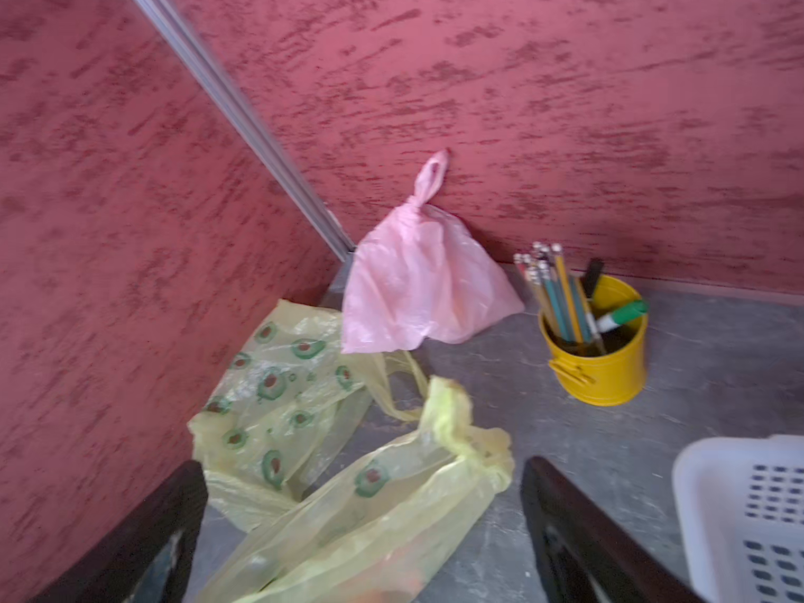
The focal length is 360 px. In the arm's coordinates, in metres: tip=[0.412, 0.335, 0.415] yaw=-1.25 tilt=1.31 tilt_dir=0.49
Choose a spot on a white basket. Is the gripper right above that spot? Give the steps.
White basket: pixel (773, 500)
Spot straight below the gripper: below the image
Gap right in the image ≈ 0.172 m
Gap up in the image ≈ 0.058 m
Image right, in the arm's axes = (cos(yaw), sin(yaw)) = (cos(-1.25), sin(-1.25)) = (0.315, -0.949)
Image up, in the arm's axes = (-sin(yaw), cos(yaw)) = (0.949, 0.315)
Move = gap right × image right + gap up × image up = 0.172 × (0.315, -0.949) + 0.058 × (0.949, 0.315) = (0.109, -0.145) m
New position = tip + move = (0.412, 0.335) + (0.109, -0.145) = (0.521, 0.190) m
Length of the move = √(0.109² + (-0.145)²) = 0.181 m
Lined up (within 0.02 m)? 0.181 ≥ 0.02, so no
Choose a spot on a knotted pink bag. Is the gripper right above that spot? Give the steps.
Knotted pink bag: pixel (428, 286)
Spot straight below the gripper: below the image
Gap right in the image ≈ -0.043 m
Gap up in the image ≈ 0.299 m
Image right, in the arm's axes = (cos(yaw), sin(yaw)) = (cos(-1.25), sin(-1.25)) = (0.315, -0.949)
Image up, in the arm's axes = (-sin(yaw), cos(yaw)) = (0.949, 0.315)
Move = gap right × image right + gap up × image up = -0.043 × (0.315, -0.949) + 0.299 × (0.949, 0.315) = (0.270, 0.135) m
New position = tip + move = (0.412, 0.335) + (0.270, 0.135) = (0.682, 0.470) m
Length of the move = √(0.270² + 0.135²) = 0.302 m
Lined up (within 0.02 m)? 0.302 ≥ 0.02, so no
